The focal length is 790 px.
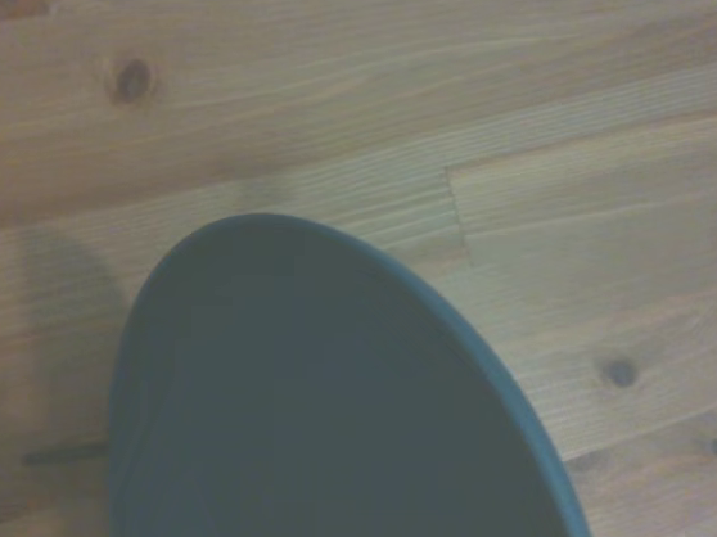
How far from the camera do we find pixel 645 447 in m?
0.353

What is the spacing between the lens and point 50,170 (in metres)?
0.306

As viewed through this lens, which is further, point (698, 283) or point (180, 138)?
point (698, 283)

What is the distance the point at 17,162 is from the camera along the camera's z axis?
30.3 cm

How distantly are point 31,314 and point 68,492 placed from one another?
0.223 feet

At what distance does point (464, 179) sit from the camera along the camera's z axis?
0.348 m

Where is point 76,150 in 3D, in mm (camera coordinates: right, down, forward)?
(-109, -46, 309)

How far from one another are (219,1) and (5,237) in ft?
0.419

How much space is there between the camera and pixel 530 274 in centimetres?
35.0

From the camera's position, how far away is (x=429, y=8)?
1.159ft

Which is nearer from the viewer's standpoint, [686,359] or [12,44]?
[12,44]

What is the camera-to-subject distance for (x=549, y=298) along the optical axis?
351mm

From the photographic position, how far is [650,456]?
0.353 metres

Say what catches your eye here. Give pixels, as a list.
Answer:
- small round muted-green plate (332, 416)

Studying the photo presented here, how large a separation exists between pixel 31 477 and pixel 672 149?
0.310m

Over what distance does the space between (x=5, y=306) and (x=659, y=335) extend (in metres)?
0.277

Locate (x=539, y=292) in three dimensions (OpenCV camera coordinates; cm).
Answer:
(8.0, 1.1, 35.0)
